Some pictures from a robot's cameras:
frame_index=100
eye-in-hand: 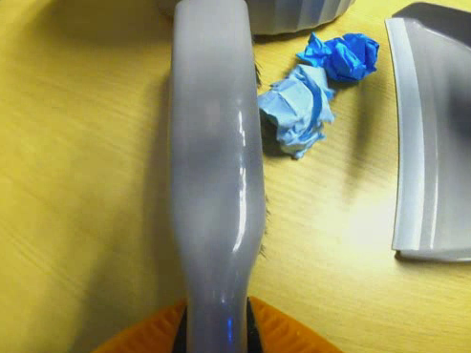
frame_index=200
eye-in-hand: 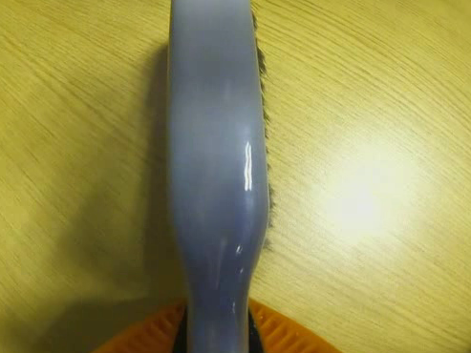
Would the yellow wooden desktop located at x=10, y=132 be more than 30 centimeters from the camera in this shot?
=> No
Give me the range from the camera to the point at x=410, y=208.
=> Around 14.9 centimeters
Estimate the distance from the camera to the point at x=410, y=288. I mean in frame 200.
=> Around 14.4 centimeters
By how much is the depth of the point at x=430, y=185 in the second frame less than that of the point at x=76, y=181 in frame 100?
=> 3.1 centimeters
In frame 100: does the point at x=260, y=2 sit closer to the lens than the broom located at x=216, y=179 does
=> No
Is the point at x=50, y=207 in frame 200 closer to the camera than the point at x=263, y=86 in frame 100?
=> Yes
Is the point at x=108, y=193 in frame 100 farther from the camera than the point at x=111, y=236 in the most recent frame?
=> Yes
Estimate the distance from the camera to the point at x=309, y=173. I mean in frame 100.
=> Around 18.1 centimeters
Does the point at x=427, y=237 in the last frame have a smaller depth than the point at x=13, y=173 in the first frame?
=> Yes
